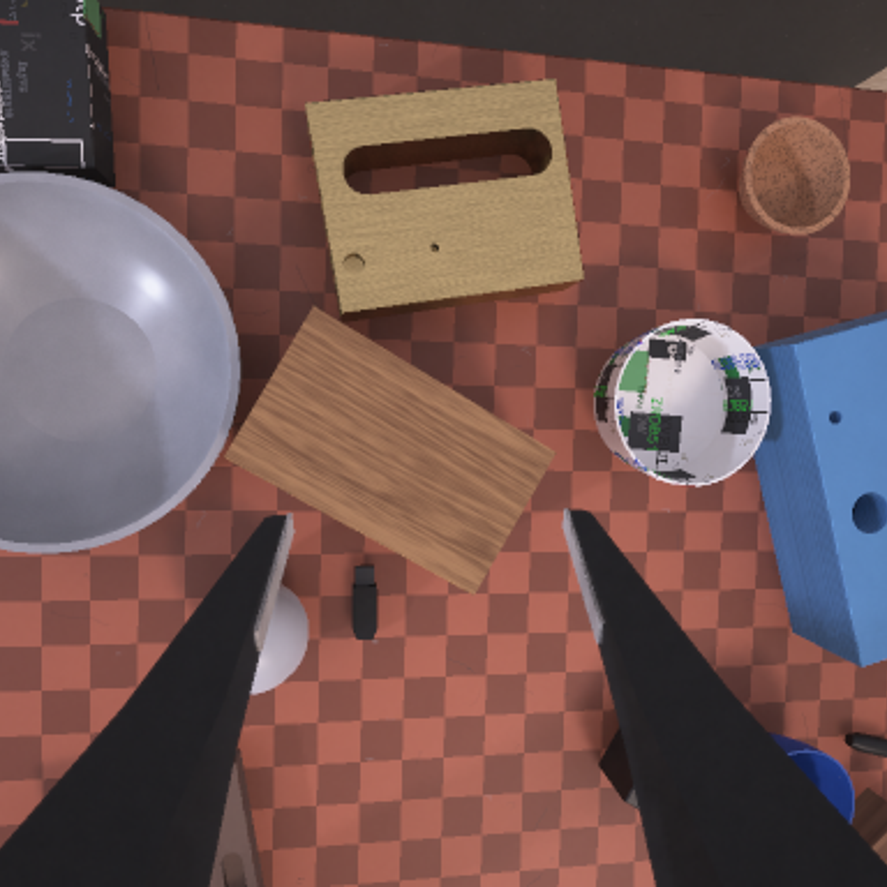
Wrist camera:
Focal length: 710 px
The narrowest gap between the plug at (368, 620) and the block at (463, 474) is 2.2 cm.
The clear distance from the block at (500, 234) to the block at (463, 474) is 0.7 cm.
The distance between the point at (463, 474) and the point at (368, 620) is 11.4 cm.
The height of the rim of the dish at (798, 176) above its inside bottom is 2.5 cm.
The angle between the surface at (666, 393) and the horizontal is 0°.
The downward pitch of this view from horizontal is 81°.
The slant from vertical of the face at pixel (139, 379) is 90°.
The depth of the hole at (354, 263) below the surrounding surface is 0.8 cm.
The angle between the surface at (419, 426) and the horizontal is 0°.
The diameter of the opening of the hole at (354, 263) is 1.0 cm.
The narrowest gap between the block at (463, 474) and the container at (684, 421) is 4.4 cm.
